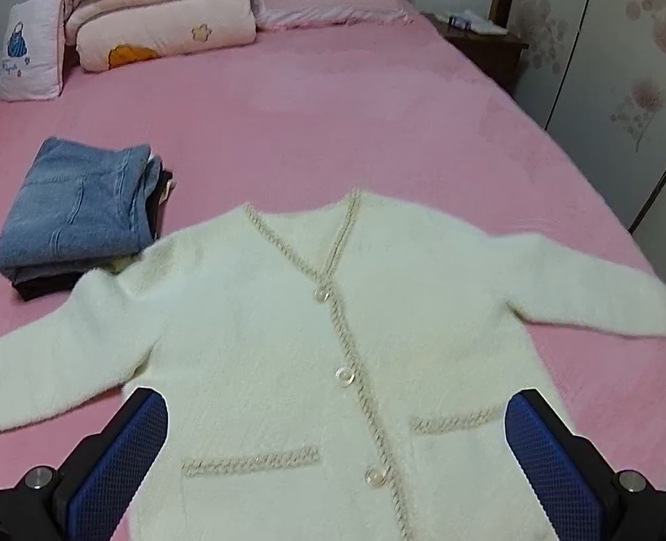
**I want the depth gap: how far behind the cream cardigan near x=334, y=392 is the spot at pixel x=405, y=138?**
Around 387 mm.

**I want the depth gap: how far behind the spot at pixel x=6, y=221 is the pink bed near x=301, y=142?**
Around 306 mm.

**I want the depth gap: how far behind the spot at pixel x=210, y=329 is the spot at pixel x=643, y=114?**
Around 601 mm.

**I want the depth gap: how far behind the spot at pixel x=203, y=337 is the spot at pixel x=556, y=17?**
Around 938 mm.

